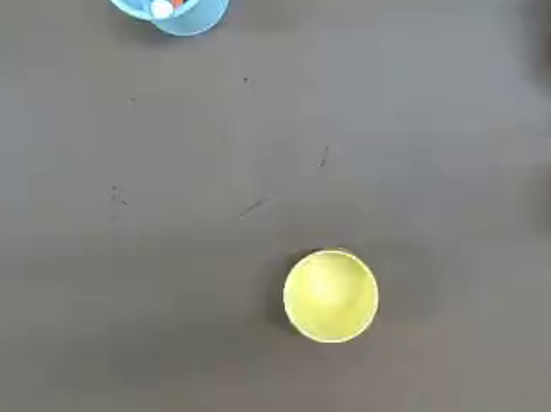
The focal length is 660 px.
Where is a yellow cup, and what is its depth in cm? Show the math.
Location: (329, 295)
Edge pixels: (282, 296), (378, 296)
Span in pixels = 378 - 282 = 96 px
Actual span ~ 8.5 cm
Distance = focal length * actual span / span in pixels = 660 * 8.5 / 96 = 58.4 cm
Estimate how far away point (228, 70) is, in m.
0.581
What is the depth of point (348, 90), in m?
0.584
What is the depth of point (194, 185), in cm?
59.7
